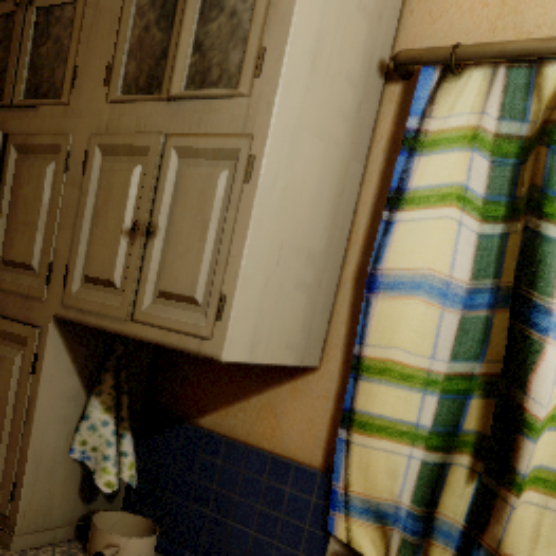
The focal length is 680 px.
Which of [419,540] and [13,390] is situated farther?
[13,390]

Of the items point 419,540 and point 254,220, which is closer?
point 254,220

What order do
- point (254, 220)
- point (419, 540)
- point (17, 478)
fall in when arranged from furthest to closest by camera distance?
point (17, 478)
point (419, 540)
point (254, 220)

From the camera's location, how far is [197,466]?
2.12 m

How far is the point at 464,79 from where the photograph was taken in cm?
187

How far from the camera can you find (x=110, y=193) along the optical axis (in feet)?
5.90

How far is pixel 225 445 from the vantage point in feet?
6.84

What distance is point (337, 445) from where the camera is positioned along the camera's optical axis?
6.11 feet

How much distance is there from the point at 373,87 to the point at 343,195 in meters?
0.29

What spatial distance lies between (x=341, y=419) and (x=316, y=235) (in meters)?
0.49

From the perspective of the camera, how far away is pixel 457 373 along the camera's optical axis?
1.78 metres

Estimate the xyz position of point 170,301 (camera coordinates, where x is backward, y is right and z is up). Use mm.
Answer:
(-1688, -277, -63)

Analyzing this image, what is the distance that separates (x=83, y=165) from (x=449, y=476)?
4.11ft

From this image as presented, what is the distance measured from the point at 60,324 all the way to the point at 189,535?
32.0 inches

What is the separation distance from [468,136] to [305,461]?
0.94 meters

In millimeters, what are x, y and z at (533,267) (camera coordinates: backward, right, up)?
(-1648, 530, 4)

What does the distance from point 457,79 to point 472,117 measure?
11cm

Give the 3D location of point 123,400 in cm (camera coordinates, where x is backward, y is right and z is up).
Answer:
(-209, -50, -39)

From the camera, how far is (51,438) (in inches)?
76.1

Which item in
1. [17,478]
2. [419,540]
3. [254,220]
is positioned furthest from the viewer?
[17,478]

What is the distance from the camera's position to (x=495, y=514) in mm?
1605

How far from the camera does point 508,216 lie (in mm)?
1803

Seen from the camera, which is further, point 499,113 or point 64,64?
point 64,64
